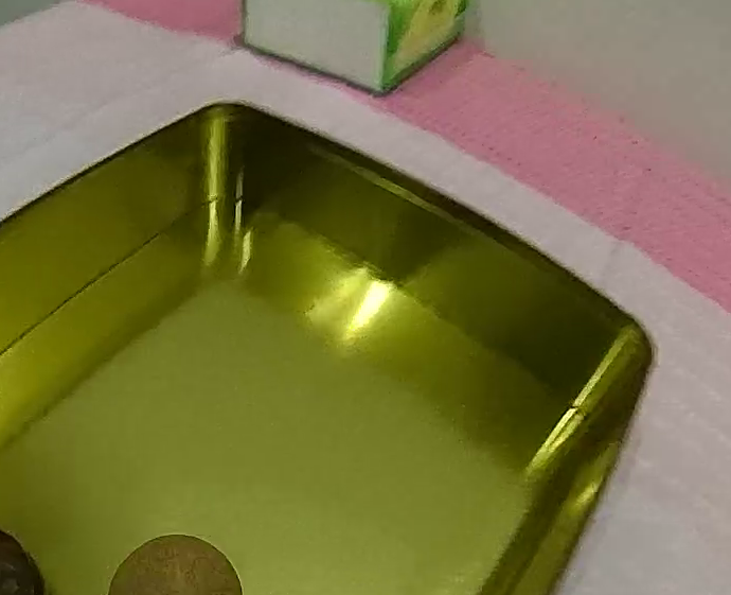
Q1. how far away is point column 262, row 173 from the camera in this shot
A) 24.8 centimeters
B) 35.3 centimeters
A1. A)

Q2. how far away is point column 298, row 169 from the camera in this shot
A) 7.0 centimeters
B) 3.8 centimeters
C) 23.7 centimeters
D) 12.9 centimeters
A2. C)

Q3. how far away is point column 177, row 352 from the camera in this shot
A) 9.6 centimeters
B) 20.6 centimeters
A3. B)

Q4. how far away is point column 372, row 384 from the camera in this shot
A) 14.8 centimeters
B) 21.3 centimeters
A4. B)

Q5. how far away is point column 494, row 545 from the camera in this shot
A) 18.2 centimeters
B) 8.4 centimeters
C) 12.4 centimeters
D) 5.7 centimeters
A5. A)

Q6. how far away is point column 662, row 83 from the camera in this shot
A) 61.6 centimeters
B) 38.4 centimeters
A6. B)

